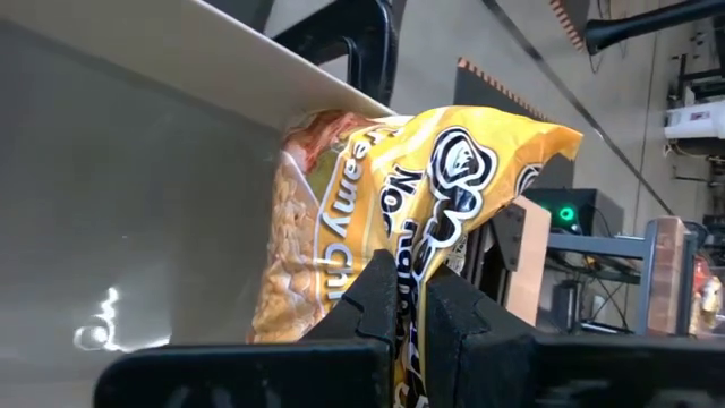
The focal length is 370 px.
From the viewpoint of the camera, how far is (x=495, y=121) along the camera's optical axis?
9.9 centimetres

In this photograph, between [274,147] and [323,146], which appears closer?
[323,146]

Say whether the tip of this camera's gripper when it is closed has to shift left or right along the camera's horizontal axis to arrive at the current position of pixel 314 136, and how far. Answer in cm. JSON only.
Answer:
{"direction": "left", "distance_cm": 3.2}

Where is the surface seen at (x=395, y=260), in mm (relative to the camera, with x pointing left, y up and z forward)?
(-7, -14, 97)

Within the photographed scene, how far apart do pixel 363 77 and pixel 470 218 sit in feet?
0.439

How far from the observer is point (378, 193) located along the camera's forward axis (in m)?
0.108

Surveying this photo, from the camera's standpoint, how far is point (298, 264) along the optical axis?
0.128 m

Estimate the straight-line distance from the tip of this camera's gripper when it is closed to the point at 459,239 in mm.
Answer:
26

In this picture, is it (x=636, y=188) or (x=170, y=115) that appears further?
(x=636, y=188)

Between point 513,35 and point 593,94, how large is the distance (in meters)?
1.265

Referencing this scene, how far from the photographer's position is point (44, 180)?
0.464 feet

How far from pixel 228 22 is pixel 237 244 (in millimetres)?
116

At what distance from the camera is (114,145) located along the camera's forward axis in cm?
15.6

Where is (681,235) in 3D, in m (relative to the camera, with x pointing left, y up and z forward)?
(-0.904, -0.081, 1.059)

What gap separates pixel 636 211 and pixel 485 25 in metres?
3.080

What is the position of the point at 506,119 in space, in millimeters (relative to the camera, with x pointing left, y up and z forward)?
(-37, 24, 99)

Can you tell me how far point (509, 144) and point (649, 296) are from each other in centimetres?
124.7

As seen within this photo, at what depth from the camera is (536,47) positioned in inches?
89.68

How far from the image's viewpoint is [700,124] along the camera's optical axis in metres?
4.066

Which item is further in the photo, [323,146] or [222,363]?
[323,146]

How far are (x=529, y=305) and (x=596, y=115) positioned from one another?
3.185 m

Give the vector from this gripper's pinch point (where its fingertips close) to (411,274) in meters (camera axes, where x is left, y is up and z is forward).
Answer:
(0.000, 0.002, -0.019)

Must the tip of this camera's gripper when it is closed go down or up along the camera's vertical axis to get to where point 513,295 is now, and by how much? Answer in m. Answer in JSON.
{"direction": "down", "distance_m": 0.073}

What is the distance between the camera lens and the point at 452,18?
5.623 ft

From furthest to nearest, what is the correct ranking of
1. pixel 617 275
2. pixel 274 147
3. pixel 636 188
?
pixel 636 188 → pixel 617 275 → pixel 274 147

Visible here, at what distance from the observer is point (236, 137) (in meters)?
0.189

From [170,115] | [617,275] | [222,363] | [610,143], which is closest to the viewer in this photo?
[222,363]
